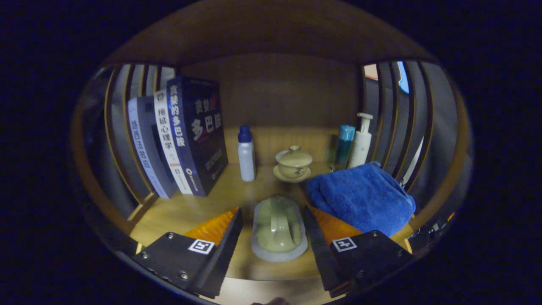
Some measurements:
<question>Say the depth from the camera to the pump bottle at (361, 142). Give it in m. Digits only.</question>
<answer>0.289</answer>
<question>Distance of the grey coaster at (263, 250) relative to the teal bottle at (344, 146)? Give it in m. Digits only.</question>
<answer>0.298</answer>
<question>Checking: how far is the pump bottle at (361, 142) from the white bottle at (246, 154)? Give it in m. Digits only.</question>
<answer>0.272</answer>
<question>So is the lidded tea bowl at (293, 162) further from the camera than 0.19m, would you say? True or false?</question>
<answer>True.</answer>
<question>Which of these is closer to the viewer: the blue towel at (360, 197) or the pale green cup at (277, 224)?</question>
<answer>pale green cup</answer>
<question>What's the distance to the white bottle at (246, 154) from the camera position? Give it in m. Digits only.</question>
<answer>0.282</answer>
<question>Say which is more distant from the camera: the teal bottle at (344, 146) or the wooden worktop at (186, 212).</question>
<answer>teal bottle</answer>
